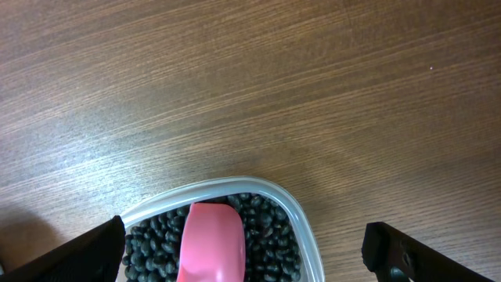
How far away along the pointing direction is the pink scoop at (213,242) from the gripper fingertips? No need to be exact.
Counting only the direction the gripper points, the pink scoop at (213,242) is ahead of the jaw tips by 2 inches.
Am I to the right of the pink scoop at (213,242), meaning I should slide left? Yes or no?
yes
